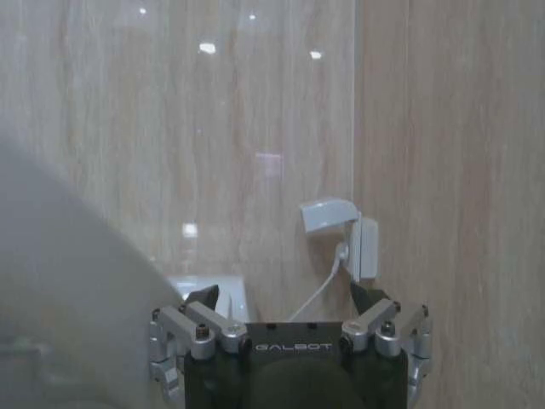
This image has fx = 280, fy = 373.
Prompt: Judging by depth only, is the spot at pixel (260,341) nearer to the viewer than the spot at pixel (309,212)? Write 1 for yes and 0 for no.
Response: 1

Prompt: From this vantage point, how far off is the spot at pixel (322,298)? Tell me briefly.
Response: The camera is 635 mm from the spot at pixel (322,298).

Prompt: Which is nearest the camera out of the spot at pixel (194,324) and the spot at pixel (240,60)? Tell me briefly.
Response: The nearer one is the spot at pixel (194,324).

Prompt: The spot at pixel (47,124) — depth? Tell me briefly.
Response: Roughly 597 mm from the viewpoint.

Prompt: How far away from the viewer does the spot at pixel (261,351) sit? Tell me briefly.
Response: Close to 123 mm.

